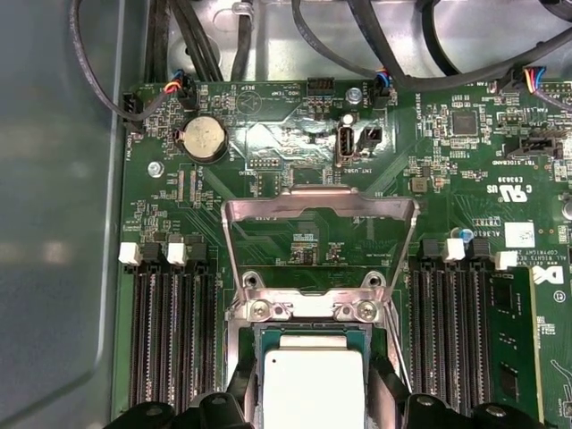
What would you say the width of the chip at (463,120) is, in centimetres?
1.1 centimetres
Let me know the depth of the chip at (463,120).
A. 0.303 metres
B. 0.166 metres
B
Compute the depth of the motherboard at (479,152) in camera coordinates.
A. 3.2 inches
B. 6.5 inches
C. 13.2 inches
B
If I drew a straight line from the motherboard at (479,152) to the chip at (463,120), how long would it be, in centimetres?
1.7 centimetres
